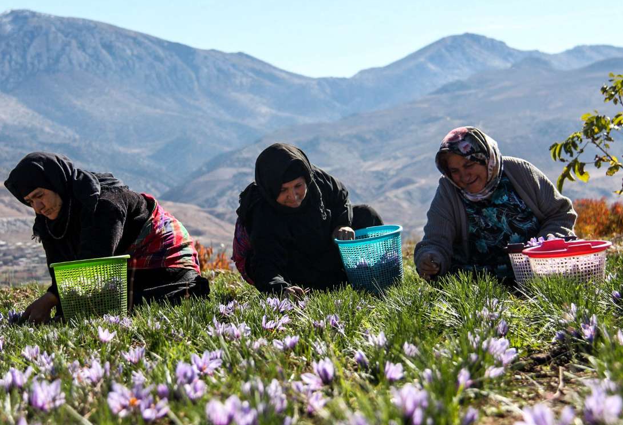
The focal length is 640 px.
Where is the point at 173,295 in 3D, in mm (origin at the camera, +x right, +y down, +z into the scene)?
(-1049, 628, 4868)

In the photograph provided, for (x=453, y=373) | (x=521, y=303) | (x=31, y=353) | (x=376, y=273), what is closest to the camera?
(x=453, y=373)

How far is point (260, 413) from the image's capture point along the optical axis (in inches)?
65.5

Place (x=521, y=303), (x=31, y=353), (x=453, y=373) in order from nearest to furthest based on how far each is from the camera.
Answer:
1. (x=453, y=373)
2. (x=31, y=353)
3. (x=521, y=303)

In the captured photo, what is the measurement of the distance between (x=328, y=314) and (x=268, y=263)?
1933 millimetres

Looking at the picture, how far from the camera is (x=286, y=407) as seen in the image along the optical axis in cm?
180

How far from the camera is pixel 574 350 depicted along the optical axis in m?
2.33

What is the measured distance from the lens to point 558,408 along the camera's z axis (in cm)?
194

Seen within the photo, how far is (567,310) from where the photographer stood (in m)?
2.57

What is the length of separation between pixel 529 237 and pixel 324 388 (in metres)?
3.09

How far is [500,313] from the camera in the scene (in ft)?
8.79

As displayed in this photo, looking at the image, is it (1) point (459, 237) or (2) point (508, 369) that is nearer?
(2) point (508, 369)

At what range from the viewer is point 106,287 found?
166 inches

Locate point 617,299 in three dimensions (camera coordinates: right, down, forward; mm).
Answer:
(1375, 390, 2854)

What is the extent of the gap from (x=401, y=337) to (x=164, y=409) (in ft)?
2.97

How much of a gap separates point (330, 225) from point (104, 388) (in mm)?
3443

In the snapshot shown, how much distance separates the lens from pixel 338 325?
2.79 m

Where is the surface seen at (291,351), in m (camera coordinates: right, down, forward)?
(-0.08, 0.56, 2.56)

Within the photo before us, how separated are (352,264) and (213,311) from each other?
5.56 feet

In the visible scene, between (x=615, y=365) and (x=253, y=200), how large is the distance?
3667mm

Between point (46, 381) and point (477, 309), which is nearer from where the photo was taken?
point (46, 381)

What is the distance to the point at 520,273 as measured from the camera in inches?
154

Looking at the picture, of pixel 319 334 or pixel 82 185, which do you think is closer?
pixel 319 334
